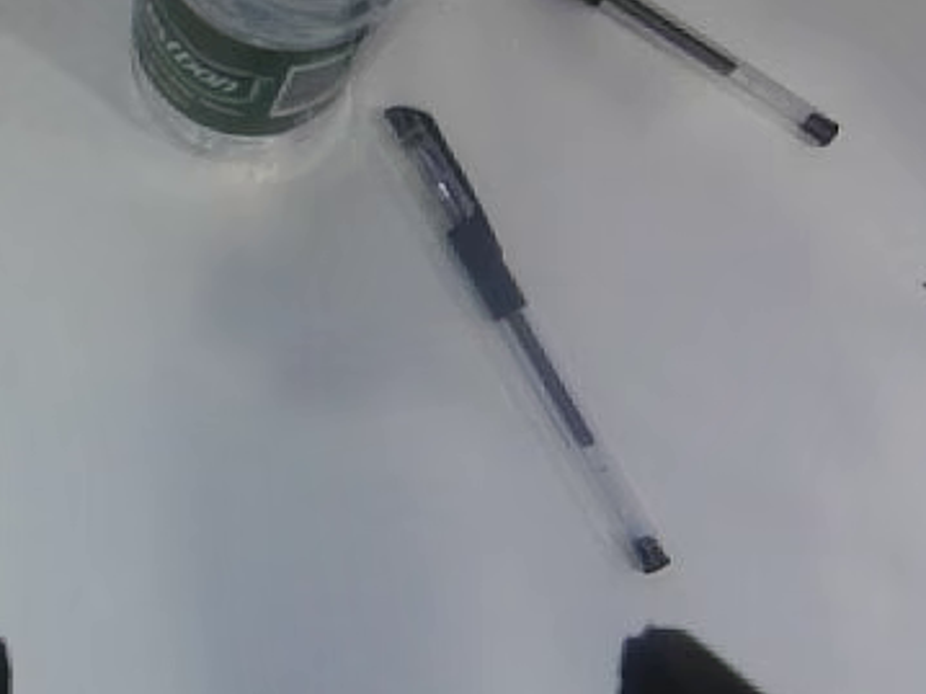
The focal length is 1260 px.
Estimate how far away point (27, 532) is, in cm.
32.5
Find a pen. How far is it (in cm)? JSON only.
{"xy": [475, 243], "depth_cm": 36.0}
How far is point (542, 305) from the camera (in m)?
0.364
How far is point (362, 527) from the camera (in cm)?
34.2
